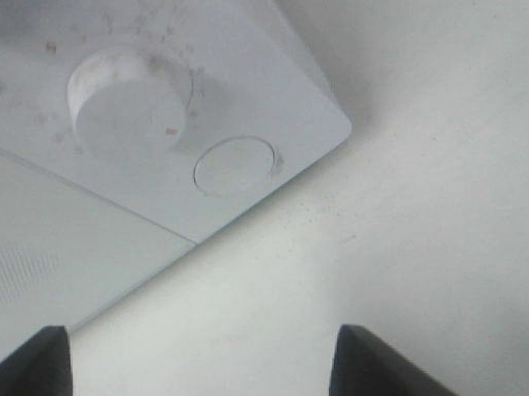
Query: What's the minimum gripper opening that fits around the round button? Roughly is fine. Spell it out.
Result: four centimetres
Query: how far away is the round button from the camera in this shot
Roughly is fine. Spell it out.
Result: twenty-two centimetres
